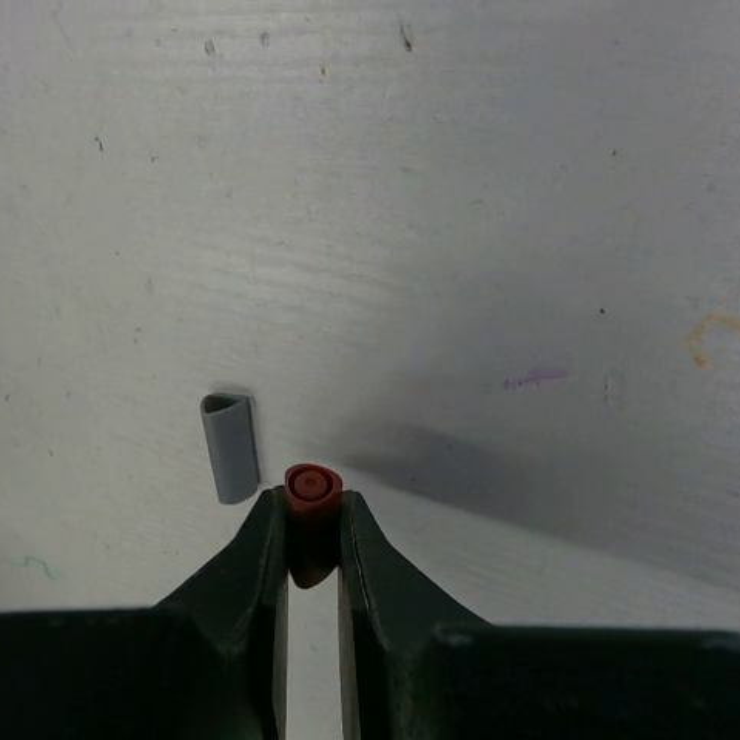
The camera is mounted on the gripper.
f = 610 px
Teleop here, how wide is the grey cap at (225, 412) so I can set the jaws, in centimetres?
1.3 cm
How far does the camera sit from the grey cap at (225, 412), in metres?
0.160 m
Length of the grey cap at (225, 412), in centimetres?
3.2 cm
